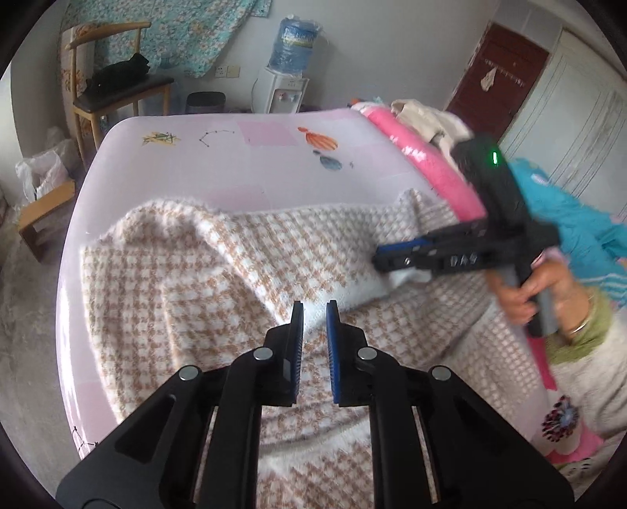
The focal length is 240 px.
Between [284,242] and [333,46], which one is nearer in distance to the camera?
[284,242]

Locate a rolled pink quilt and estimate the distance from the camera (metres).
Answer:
(427, 164), 0.475 metres

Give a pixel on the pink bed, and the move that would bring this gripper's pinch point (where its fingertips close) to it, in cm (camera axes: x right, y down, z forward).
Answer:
(250, 172), offset (-8.8, -14.1, 17.8)

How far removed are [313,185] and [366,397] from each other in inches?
11.82

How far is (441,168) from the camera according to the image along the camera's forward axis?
465mm

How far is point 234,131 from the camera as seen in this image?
37.0cm

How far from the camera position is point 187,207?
0.178 meters

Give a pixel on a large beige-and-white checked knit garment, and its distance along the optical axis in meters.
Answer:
(188, 275), 0.159 meters

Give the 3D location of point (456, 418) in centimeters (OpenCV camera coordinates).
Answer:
(3.8, 4.6, 4.5)

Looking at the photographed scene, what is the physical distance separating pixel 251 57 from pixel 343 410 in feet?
5.932

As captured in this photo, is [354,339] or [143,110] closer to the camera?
[354,339]

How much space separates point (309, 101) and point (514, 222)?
1.943m

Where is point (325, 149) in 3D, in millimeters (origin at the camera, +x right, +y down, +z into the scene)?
(18, -184, 412)

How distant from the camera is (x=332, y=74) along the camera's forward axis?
152.9 centimetres

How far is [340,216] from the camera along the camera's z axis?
23.3 cm

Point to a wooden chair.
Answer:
[117, 94]

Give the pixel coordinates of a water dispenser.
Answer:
(290, 70)

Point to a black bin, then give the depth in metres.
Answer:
(205,103), 1.065 metres

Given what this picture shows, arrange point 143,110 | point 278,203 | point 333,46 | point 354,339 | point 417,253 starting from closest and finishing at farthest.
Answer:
point 354,339 → point 417,253 → point 278,203 → point 143,110 → point 333,46

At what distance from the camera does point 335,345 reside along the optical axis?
0.281 ft

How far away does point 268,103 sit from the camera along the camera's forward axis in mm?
1347

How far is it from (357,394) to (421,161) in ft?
1.757

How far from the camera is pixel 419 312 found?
0.196 metres
